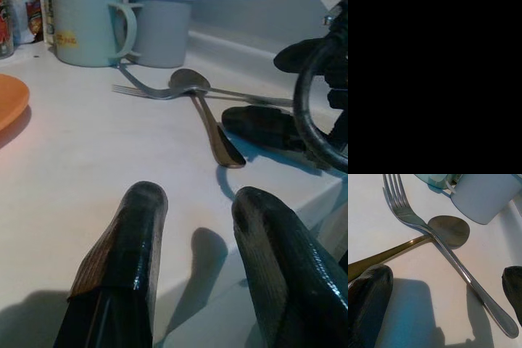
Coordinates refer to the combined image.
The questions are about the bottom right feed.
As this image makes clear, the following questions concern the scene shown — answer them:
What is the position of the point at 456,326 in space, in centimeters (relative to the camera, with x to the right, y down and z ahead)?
(1.4, 4.3, 11.2)

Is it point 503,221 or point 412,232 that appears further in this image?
point 503,221

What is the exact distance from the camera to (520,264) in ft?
0.69

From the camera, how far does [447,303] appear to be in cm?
12.0

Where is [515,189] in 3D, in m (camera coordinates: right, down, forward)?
(0.099, -0.088, 0.208)

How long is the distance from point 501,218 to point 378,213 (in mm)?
218

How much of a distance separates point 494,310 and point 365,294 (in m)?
0.11

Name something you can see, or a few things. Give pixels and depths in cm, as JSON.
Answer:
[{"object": "silver fork", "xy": [439, 243], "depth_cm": 14.8}, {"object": "darker spoon", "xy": [447, 231], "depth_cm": 16.6}]

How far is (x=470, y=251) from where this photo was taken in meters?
0.17

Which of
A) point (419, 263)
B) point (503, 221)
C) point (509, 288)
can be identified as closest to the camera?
point (509, 288)

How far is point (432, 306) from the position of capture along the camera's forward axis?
112 millimetres

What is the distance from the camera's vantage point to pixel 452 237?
162 millimetres

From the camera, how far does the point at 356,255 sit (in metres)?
0.10

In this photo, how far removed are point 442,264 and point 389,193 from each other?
0.09m

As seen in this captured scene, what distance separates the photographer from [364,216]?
0.13m

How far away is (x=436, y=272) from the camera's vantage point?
131 millimetres

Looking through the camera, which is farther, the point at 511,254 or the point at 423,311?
the point at 511,254

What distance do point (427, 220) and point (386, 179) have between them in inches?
2.23
